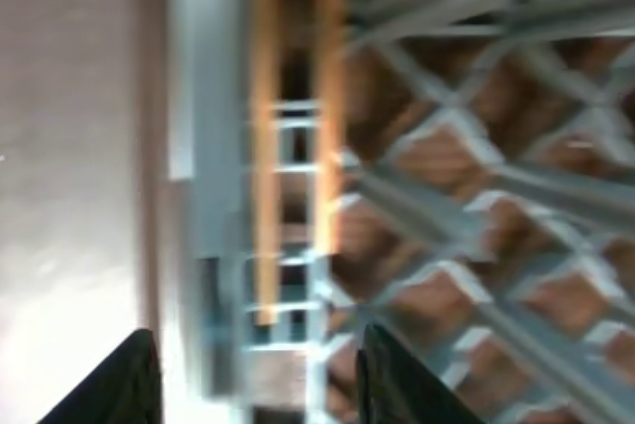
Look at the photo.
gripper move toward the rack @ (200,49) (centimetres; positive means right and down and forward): (-1, -5, 3)
